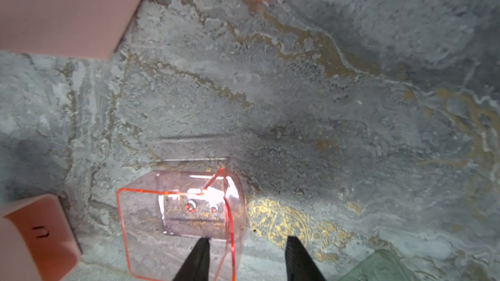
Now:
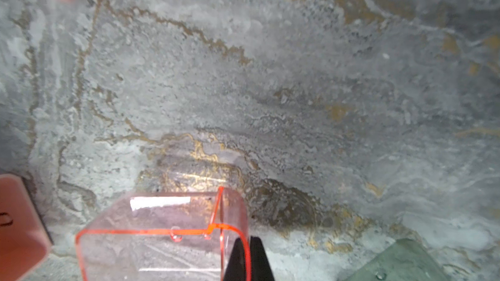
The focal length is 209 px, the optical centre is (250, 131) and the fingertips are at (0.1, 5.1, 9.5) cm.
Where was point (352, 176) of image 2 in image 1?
[336, 197]
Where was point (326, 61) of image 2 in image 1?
[312, 105]
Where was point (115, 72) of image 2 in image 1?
[141, 111]
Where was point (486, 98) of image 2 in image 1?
[441, 136]
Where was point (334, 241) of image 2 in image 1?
[323, 251]
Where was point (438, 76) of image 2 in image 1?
[401, 118]
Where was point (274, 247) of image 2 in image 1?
[272, 256]
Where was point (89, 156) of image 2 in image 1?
[116, 179]
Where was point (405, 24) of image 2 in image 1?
[373, 79]
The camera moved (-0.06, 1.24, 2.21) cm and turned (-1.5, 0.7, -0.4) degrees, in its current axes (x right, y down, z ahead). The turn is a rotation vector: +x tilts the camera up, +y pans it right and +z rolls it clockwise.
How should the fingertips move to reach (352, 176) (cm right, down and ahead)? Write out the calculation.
Match in image 1: (336, 197)
Lens distortion: small
Corrected for the turn = (336, 197) rotated by (1.5, -0.7, 0.4) degrees = (332, 191)
Parallax in x = 332 − 352 = -20 px
Pixels from centre = 332 − 250 = 82 px
Depth = (focal length × move right − pixels from centre × move ahead) / parallax = (209 × (-0.06) − 82 × 2.21) / (-20) = (-12.54 − 181.22) / (-20) = -193.76 / (-20) = 9.7 cm
Right of the camera = (x − centre x) × depth / focal length = (352 − 250) × 9.7 / 209 = 4.7 cm
Down from the camera = (y − centre y) × depth / focal length = (176 − 131) × 9.7 / 209 = 2.1 cm
From the fingertips = (right, down, depth) − fingertips = (4.7, 2.1, 9.7) − (0.1, 5.1, 9.5) = (4.6, -3.0, 0.2) cm
Between the fingers? no
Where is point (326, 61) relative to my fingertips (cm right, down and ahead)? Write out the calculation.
Match in image 1: (312, 105)
Lens distortion: small
Corrected for the turn = (312, 105) rotated by (1.5, -0.7, 0.4) degrees = (310, 100)
Parallax in y = 100 − 61 = 39 px
Pixels from centre = 100 − 131 = -31 px
Depth = (focal length × move down − pixels from centre × move ahead) / parallax = (209 × 1.24 − (-31) × 2.21) / 39 = (259.16 − (-68.51)) / 39 = 327.67 / 39 = 8.4 cm
Right of the camera ≈ 3.1 cm
Down from the camera ≈ -2.6 cm
From the fingertips = (right, down, depth) − fingertips = (3.1, -2.6, 8.4) − (0.1, 5.1, 9.5) = (3.0, -7.7, -1.1) cm
Between the fingers? no
